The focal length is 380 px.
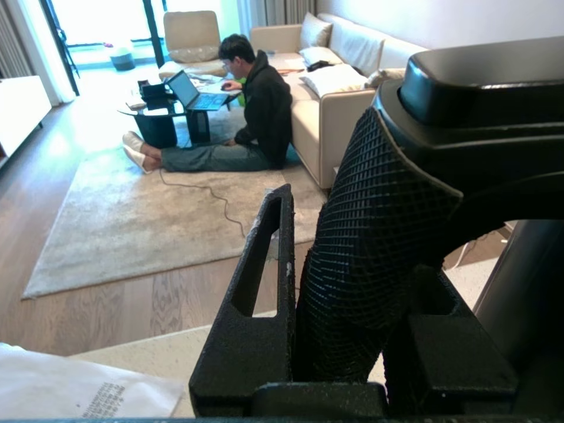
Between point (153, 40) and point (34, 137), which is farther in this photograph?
point (153, 40)

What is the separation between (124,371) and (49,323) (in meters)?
1.49

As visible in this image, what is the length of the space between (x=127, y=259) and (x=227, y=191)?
0.76m

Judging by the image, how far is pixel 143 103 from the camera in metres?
2.78

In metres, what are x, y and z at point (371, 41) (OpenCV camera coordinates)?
(0.624, -1.193, 2.632)

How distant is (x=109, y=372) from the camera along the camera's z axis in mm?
476

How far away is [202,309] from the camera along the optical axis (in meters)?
1.68

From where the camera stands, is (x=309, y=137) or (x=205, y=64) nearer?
(x=309, y=137)

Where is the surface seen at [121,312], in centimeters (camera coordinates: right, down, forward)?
(-71.7, 45.5, 170.5)

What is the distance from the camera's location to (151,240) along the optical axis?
7.024 feet

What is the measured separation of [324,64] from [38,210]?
2279mm

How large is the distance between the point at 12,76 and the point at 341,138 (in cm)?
352.6

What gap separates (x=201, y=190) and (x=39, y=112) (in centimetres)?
214.2

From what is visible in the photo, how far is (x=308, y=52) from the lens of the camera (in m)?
3.27

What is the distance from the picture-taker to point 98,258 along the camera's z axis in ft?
6.70

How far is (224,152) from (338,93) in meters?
1.11

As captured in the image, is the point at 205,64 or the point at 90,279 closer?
the point at 90,279

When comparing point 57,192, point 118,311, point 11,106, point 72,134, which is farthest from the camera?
point 72,134

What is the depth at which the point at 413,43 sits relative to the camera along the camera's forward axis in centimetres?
235.0

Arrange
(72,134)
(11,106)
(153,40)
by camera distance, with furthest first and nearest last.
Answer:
(153,40) → (72,134) → (11,106)

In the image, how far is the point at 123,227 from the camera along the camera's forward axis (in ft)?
7.43

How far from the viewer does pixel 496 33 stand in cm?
172.0

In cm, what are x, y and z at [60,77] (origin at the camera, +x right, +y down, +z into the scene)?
(-234.3, -141.3, 405.8)
